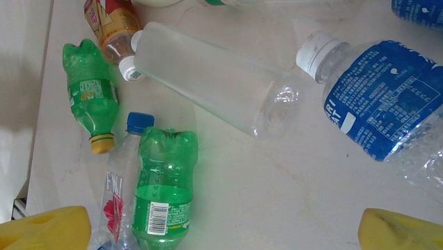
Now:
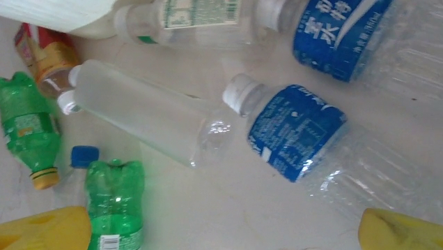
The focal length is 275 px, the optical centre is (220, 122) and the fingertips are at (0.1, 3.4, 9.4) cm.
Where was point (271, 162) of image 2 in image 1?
[354, 133]
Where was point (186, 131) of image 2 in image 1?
[250, 95]
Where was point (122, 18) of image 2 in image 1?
out of view
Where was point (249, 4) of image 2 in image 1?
out of view
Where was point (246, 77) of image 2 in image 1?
[326, 35]
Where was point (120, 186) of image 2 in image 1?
[173, 154]
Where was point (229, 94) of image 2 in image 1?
[304, 53]
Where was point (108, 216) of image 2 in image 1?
[158, 184]
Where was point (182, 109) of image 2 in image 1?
[248, 72]
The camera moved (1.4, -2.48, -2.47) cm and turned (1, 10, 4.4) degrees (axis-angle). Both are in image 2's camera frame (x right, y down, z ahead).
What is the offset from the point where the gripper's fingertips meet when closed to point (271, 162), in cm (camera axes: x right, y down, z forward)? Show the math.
Match in image 1: (354, 133)
Lens distortion: small
Corrected for the turn = (354, 133) rotated by (-1, -10, -4.4) degrees = (299, 129)
Shift in y = 129 − 162 = -33 px
Pixels from centre = 129 − 122 = 7 px
Depth = (focal length × move down − pixels from centre × move ahead) / shift = (275 × (-2.48) − 7 × (-2.47)) / (-33) = (-682 − (-17.29)) / (-33) = -664.71 / (-33) = 20.1 cm
Right of the camera = (x − centre x) × depth / focal length = (271 − 220) × 20.1 / 275 = 3.7 cm
Down from the camera = (y − centre y) × depth / focal length = (162 − 122) × 20.1 / 275 = 2.9 cm
From the fingertips = (right, down, depth) − fingertips = (3.7, 2.9, 20.1) − (0.1, 3.4, 9.4) = (3.6, -0.5, 10.7) cm
If I closed now, would that point be between the fingertips? no
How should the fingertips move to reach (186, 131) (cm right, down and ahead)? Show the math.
Match in image 1: (250, 95)
Lens distortion: small
Corrected for the turn = (250, 95) rotated by (-1, -10, -4.4) degrees = (200, 100)
Shift in y = 100 − 131 = -31 px
Pixels from centre = 100 − 122 = -22 px
Depth = (focal length × move down − pixels from centre × move ahead) / shift = (275 × (-2.48) − (-22) × (-2.47)) / (-31) = (-682 − 54.34) / (-31) = -736.34 / (-31) = 23.8 cm
Right of the camera = (x − centre x) × depth / focal length = (186 − 220) × 23.8 / 275 = -2.9 cm
Down from the camera = (y − centre y) × depth / focal length = (131 − 122) × 23.8 / 275 = 0.8 cm
From the fingertips = (right, down, depth) − fingertips = (-2.9, 0.8, 23.8) − (0.1, 3.4, 9.4) = (-3.0, -2.6, 14.4) cm
If I closed now, would that point be between the fingertips? no
